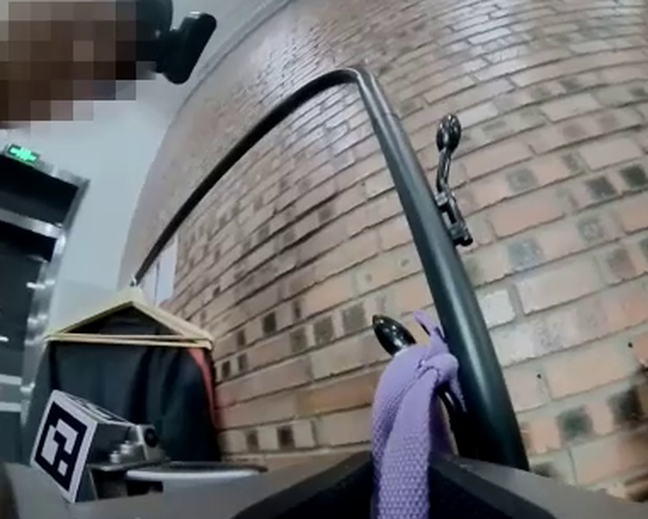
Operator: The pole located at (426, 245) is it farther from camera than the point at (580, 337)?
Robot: No
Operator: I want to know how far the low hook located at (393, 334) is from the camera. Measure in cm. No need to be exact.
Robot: The low hook located at (393, 334) sits about 14 cm away.
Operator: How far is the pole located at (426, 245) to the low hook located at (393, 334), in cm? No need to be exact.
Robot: Around 6 cm, point to point.
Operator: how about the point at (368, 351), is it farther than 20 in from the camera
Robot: No
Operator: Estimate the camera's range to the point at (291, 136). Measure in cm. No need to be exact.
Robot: It's 85 cm away.
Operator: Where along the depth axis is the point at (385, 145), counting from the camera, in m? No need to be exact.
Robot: 0.21 m or so.
